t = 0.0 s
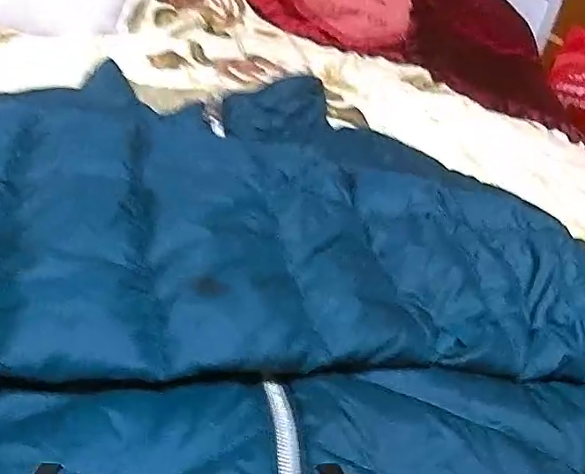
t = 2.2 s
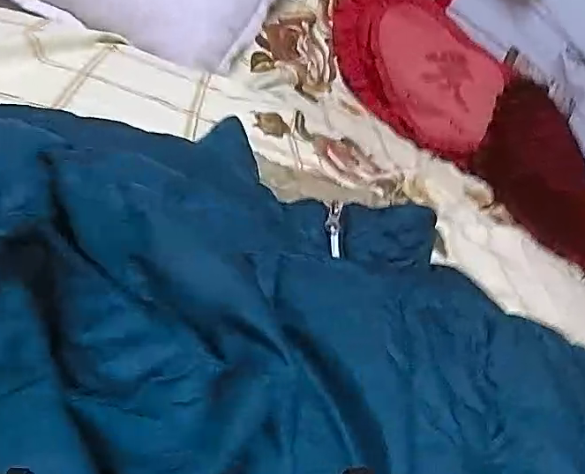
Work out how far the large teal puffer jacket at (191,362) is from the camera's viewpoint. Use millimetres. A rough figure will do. 177 millimeters
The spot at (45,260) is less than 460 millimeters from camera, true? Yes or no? yes
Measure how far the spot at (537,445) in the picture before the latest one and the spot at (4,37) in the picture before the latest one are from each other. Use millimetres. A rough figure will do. 632 millimeters
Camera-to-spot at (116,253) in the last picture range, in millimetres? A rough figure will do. 211 millimeters
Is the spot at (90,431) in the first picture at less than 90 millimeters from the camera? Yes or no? no
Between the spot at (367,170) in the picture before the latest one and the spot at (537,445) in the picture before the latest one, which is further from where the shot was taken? the spot at (367,170) in the picture before the latest one
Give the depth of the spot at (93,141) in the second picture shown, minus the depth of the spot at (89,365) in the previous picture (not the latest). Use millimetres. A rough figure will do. 123 millimeters
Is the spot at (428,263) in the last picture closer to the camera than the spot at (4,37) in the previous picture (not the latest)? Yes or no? yes
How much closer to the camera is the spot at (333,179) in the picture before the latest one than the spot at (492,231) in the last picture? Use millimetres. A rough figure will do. 387 millimeters
